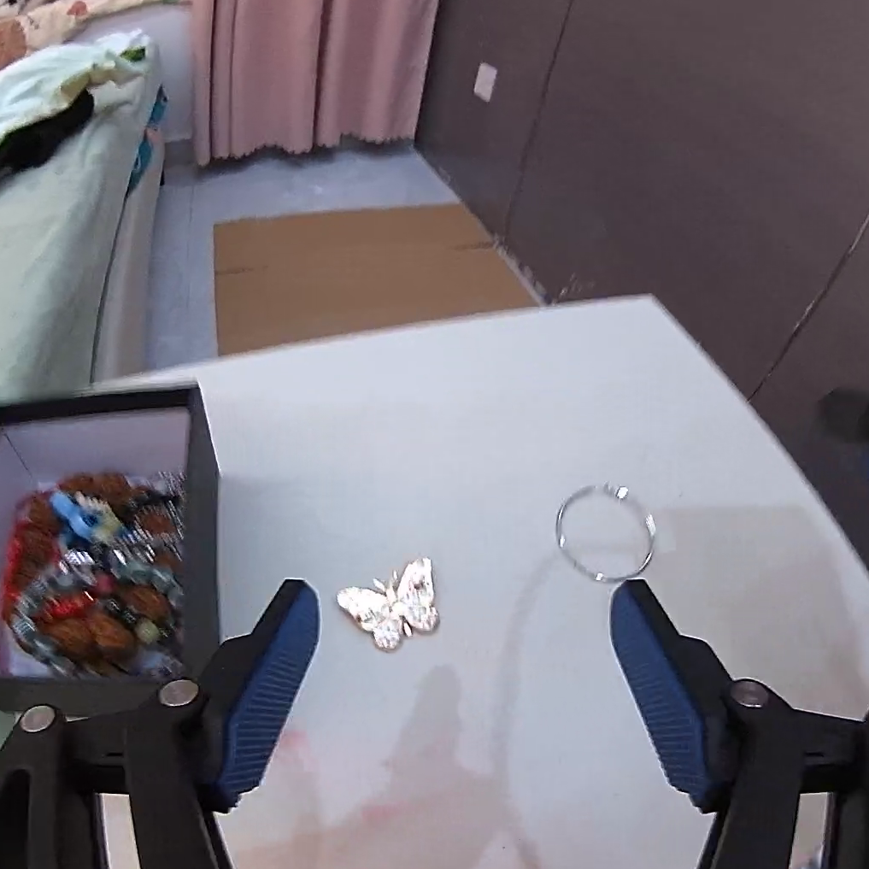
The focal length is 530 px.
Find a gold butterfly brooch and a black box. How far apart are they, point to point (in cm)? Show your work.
Gold butterfly brooch: at (393, 609), depth ≈ 20.7 cm
Black box: at (146, 431), depth ≈ 19.2 cm
Offset across the image ≈ 12.7 cm
Depth offset = 20.7 - 19.2 = 1.5 cm
Total distance = √(offset across the image² + depth offset²) = √(12.7² + 1.5²) = 12.8 cm
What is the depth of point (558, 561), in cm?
23.6
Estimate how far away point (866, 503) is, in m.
0.529
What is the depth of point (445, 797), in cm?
16.3
